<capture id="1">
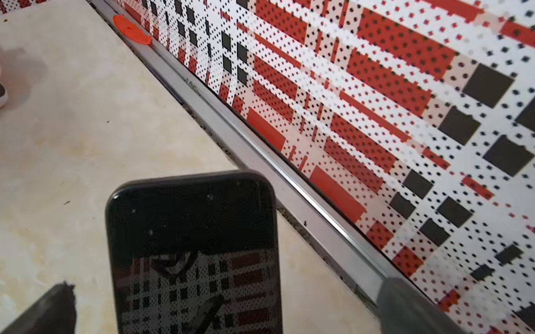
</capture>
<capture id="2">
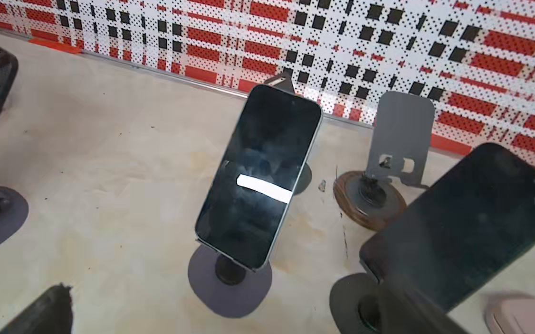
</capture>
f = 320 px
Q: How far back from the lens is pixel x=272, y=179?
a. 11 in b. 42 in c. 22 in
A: a
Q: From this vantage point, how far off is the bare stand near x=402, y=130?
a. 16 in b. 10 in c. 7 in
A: a
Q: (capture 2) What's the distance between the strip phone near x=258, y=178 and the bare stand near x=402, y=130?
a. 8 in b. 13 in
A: a
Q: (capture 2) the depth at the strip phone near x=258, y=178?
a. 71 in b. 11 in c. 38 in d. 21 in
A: b
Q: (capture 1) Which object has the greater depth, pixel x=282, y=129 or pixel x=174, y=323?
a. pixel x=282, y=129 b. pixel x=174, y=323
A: a
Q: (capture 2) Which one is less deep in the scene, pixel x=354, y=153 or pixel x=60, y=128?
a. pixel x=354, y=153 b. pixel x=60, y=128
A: b
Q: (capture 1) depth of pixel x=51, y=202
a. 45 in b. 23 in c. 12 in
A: c
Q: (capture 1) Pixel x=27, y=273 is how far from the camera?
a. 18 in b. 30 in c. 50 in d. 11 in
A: d
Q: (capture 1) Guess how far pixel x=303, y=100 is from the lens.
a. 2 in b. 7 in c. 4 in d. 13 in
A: d
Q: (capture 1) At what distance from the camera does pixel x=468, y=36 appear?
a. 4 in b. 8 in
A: b
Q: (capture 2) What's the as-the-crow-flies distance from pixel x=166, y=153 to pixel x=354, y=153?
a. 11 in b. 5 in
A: a
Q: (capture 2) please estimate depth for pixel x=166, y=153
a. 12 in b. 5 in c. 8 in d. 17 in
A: d
